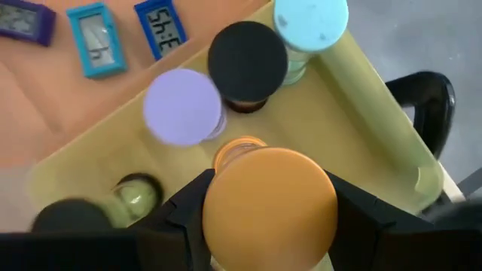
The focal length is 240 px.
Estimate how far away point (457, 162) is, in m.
1.100
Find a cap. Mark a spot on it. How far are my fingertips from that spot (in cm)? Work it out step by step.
Where the fingertips would meet: pixel (268, 176), depth ≈ 10.9 cm
Cap: pixel (183, 104), depth ≈ 13.6 cm
Forward = object depth - fingertip depth = 13.6 - 10.9 = 2.7 cm
Right of the fingertips ≈ -4.5 cm
Down from the fingertips ≈ -3.6 cm
Total distance = √(forward² + right² + down²) = √(2.7² + (-4.5)² + (-3.6)²) = 6.4 cm
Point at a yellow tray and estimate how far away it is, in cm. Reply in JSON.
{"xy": [334, 117], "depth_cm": 23.9}
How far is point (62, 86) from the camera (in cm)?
23.4
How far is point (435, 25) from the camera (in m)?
1.098
